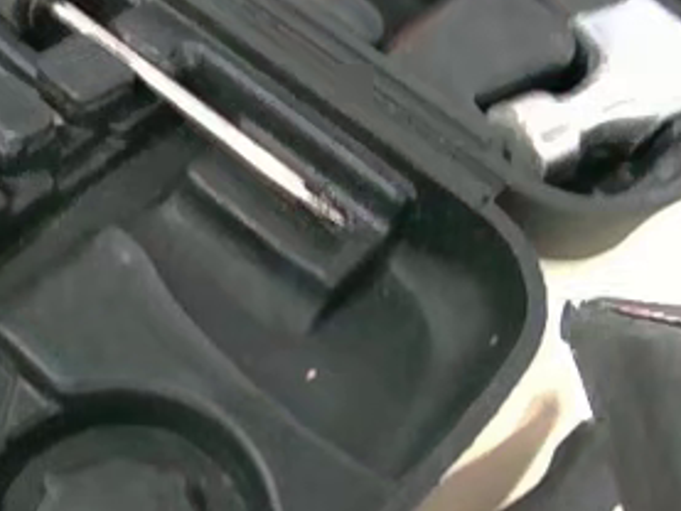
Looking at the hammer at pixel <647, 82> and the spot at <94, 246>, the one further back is the hammer at pixel <647, 82>.
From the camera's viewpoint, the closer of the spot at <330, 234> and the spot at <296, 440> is the spot at <296, 440>.
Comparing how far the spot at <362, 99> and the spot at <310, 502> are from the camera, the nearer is the spot at <310, 502>.
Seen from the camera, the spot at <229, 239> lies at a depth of 22.4 centimetres.
